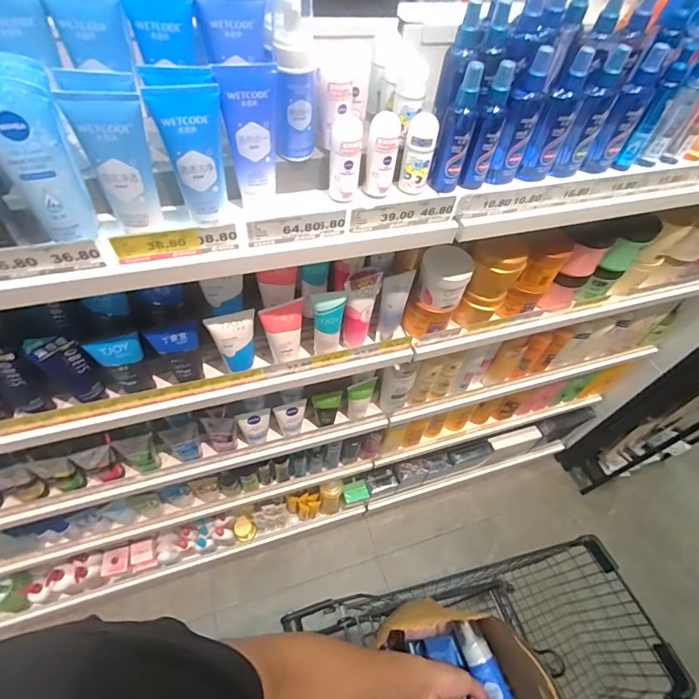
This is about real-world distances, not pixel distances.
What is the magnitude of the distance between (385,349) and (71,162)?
57.7 cm

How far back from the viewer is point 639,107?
62.4cm

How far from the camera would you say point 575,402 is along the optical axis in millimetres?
1658

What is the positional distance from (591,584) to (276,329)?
1.086 m

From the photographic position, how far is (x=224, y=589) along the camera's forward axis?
5.553ft

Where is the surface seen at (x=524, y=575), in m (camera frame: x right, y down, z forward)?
(0.534, 0.688, 1.246)

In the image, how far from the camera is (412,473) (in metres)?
1.600

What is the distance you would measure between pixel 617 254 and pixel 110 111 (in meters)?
0.917

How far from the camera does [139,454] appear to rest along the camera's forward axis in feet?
2.996

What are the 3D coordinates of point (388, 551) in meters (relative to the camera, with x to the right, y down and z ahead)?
(0.170, 0.884, 1.788)

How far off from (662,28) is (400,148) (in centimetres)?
45.1

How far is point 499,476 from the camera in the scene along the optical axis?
6.460 ft

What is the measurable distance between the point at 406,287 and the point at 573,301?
0.462 meters

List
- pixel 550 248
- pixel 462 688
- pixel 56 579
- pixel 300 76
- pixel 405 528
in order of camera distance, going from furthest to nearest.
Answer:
pixel 405 528, pixel 56 579, pixel 550 248, pixel 462 688, pixel 300 76

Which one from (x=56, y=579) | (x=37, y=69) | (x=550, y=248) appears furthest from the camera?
(x=56, y=579)

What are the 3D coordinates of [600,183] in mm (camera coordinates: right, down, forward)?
(390, -259, 636)

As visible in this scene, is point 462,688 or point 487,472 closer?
point 462,688

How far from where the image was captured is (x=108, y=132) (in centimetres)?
37.7

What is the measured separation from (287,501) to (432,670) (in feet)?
3.435

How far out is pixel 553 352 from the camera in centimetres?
116.1

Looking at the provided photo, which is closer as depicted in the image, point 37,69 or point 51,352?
point 37,69

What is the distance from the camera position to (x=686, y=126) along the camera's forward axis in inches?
28.04

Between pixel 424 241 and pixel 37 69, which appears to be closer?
pixel 37 69
